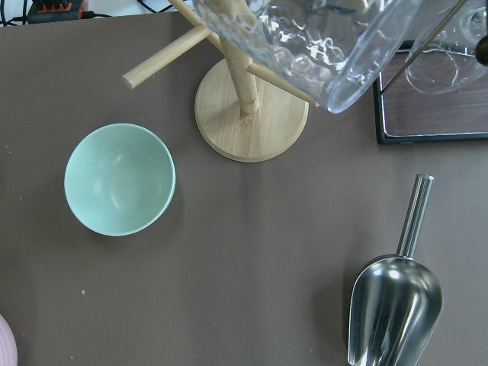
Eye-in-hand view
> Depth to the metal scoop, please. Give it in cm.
40.7
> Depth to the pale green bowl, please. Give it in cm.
46.1
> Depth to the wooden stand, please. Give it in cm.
45.2
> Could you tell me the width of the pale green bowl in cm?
13.5
